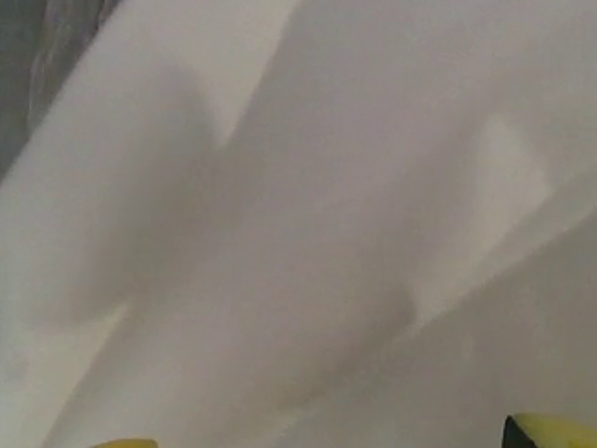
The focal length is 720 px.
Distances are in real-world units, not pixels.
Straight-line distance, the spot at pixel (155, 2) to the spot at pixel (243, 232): 3.9 centimetres.
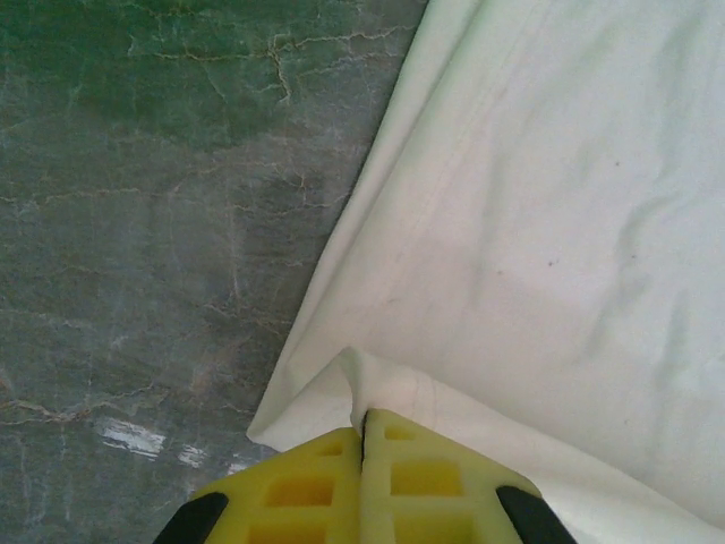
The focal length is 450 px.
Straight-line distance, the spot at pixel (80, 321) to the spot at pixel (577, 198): 18.1 centimetres.
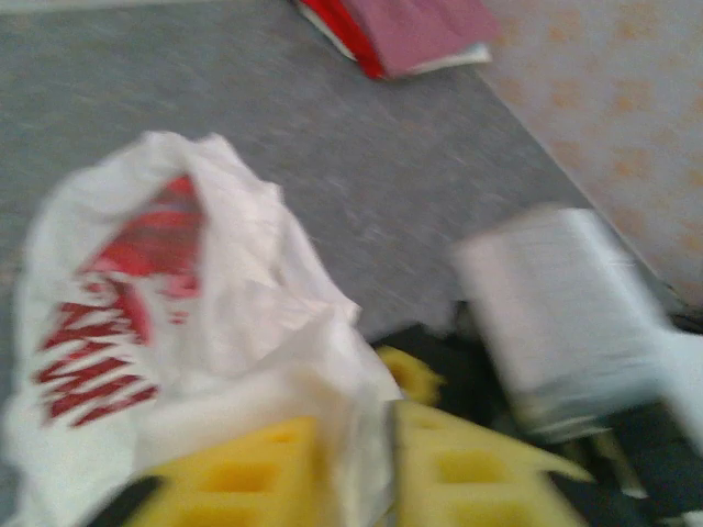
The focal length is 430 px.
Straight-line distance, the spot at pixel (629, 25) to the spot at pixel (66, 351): 72.8 centimetres.
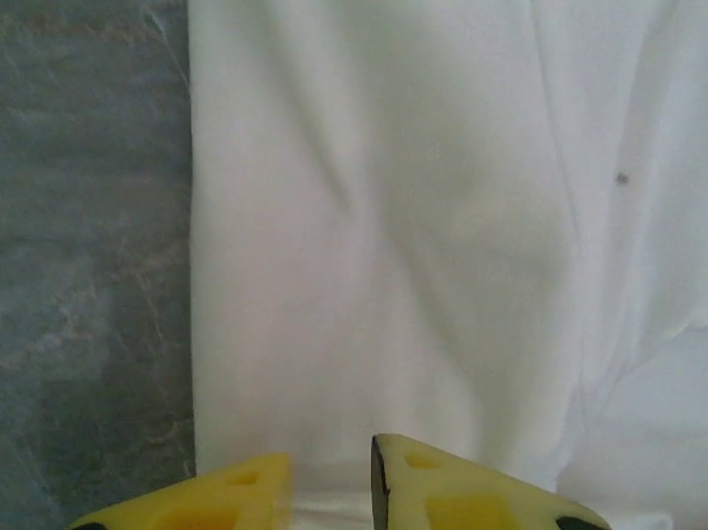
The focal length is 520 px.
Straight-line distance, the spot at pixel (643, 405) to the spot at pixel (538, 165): 7.4 centimetres.
